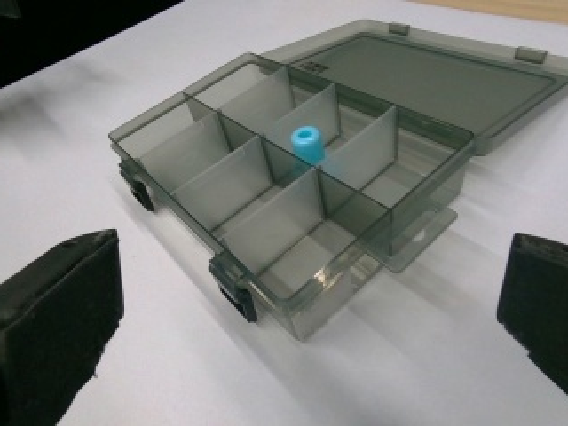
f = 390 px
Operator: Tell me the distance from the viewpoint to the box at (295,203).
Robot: 202 mm
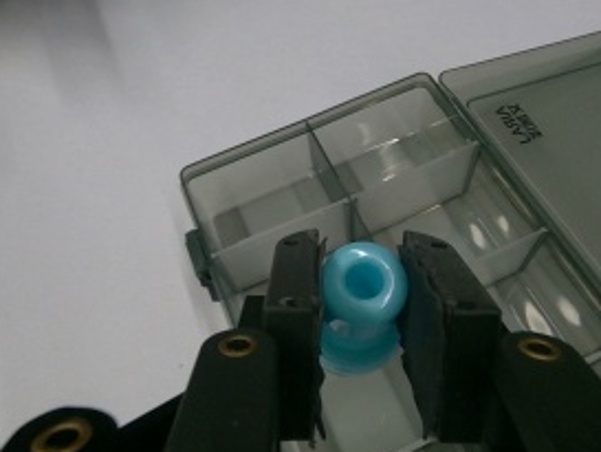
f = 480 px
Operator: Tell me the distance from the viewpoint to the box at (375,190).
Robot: 208 mm
